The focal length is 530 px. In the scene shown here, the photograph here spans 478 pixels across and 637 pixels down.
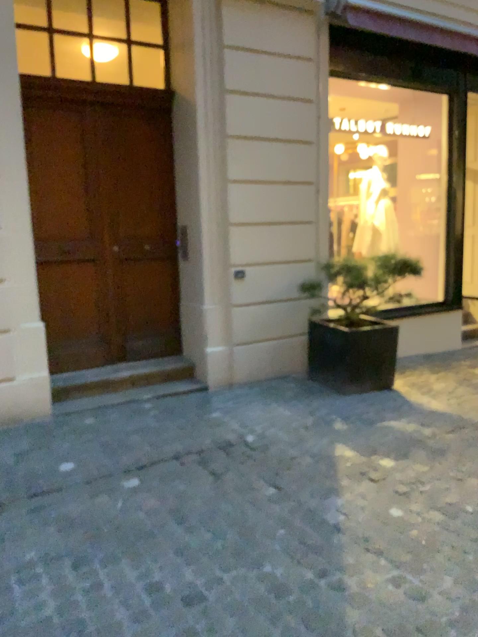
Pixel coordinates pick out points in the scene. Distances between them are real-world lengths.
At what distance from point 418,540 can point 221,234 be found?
3.19 m

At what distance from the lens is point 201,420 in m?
4.12

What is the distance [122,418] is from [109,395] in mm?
554

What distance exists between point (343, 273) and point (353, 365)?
845 mm

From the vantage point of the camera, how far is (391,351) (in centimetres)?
495

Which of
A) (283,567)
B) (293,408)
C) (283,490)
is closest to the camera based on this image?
(283,567)

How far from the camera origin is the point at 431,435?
12.1ft

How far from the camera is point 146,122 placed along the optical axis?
4.98 meters

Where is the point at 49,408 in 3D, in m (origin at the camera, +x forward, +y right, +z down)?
(4.29, -1.51, 0.78)

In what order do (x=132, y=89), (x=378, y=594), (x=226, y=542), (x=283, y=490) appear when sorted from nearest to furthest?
(x=378, y=594) → (x=226, y=542) → (x=283, y=490) → (x=132, y=89)

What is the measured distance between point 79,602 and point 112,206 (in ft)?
11.8

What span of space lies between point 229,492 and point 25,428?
1890 millimetres

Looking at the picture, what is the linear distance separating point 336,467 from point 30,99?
12.3ft

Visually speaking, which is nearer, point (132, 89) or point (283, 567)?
point (283, 567)

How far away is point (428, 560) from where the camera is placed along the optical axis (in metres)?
2.19

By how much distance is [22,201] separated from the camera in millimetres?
3996

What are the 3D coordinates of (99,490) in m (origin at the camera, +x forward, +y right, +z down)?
(2.99, -0.77, 1.00)

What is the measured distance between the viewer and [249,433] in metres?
3.85

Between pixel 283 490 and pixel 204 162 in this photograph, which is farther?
pixel 204 162

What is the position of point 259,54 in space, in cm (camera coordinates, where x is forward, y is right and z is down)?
(484, 19, -233)

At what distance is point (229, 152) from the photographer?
15.8 feet

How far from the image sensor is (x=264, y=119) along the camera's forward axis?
193 inches

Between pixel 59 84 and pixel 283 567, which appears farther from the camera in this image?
pixel 59 84
